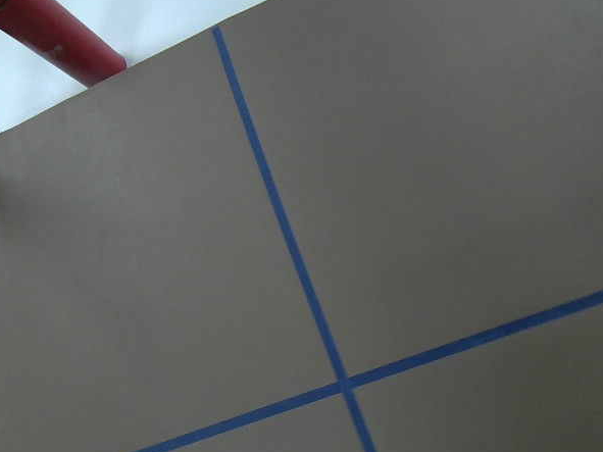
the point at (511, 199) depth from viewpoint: 16 inches
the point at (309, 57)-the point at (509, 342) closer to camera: The point at (509, 342)
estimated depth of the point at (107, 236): 20 inches
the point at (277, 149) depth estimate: 19 inches
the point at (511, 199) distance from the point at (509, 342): 5 inches
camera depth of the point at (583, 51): 17 inches
